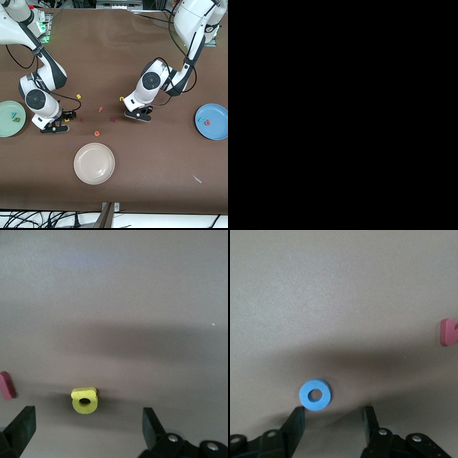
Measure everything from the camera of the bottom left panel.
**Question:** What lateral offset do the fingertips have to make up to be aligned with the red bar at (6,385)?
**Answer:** left 8.2 cm

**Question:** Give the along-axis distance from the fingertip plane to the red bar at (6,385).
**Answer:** 1.6 cm

